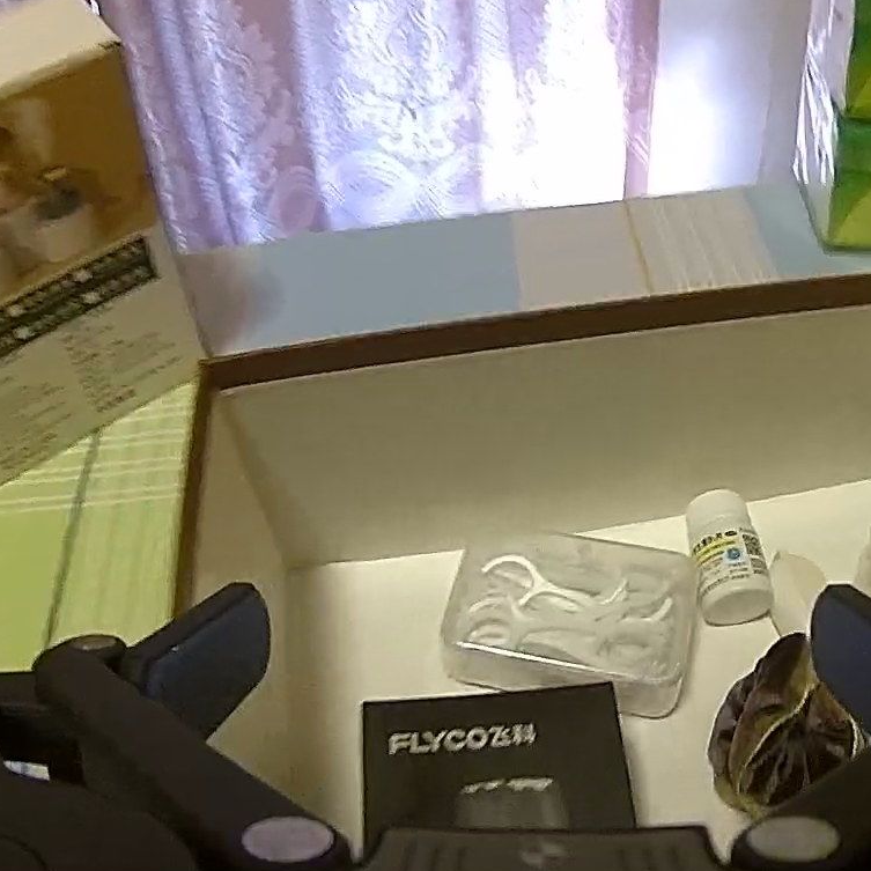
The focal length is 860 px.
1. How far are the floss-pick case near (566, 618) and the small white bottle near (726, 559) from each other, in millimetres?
70
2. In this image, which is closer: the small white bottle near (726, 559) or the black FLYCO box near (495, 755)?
black FLYCO box
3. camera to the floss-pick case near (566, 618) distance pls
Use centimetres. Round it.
29
